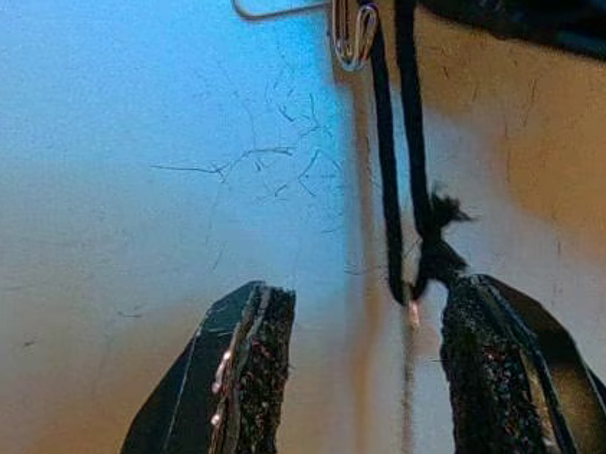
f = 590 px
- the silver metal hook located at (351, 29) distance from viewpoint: 12.6 centimeters
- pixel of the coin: no coin in this image
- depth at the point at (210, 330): 8.6 centimeters
